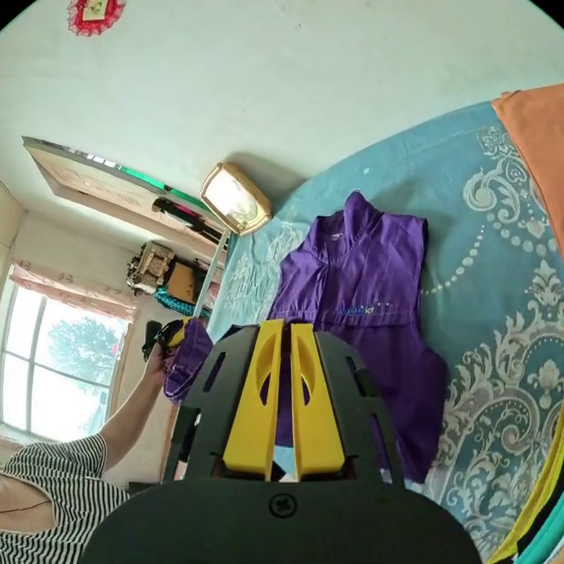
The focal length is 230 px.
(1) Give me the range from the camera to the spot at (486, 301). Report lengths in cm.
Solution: That's 28.3 cm.
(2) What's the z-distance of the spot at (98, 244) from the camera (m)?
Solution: It's about 2.929 m away.
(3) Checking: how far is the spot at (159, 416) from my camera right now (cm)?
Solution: 309.4 cm from the camera.
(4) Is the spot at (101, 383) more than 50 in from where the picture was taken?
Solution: yes
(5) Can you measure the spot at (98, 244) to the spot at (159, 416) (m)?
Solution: Roughly 2.991 m in a straight line.
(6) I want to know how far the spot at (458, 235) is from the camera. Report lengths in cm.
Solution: Close to 37.4 cm.
